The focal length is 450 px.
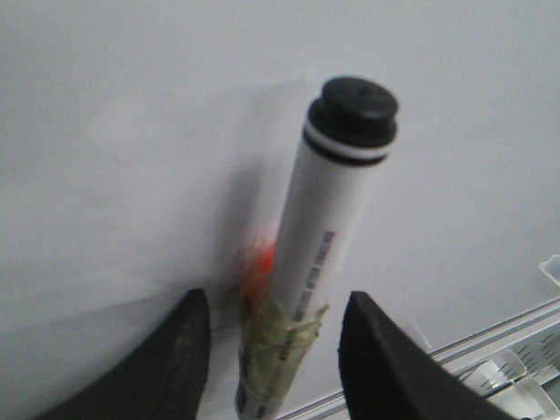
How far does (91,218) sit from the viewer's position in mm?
85

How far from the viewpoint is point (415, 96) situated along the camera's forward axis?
0.325ft

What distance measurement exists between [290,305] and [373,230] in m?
0.044

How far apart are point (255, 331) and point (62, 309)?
0.045 m

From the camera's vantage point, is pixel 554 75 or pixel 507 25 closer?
pixel 507 25

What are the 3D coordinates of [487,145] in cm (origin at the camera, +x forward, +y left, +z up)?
(12.7, -5.8, 1.8)

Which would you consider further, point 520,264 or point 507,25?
point 520,264

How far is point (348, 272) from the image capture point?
0.147 m

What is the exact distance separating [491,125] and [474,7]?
0.041 metres

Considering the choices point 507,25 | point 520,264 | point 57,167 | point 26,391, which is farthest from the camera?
point 520,264

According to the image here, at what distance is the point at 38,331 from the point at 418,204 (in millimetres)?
105

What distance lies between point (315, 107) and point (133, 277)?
0.187 ft

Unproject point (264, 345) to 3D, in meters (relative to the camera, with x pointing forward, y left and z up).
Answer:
(0.115, 0.004, -0.034)

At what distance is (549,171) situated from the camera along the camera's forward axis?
160 millimetres

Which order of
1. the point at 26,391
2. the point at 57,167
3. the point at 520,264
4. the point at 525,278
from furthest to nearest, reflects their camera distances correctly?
the point at 525,278 → the point at 520,264 → the point at 26,391 → the point at 57,167

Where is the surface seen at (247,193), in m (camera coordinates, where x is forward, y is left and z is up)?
(0.100, 0.007, 0.004)

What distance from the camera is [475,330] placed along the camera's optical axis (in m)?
0.291

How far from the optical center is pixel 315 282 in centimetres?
9.7

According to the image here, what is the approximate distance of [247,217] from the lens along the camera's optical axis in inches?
4.17

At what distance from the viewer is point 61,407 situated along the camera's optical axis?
66 mm

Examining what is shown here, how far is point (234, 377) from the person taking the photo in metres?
0.166

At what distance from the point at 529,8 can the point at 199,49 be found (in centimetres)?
7.2

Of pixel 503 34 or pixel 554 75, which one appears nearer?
pixel 503 34
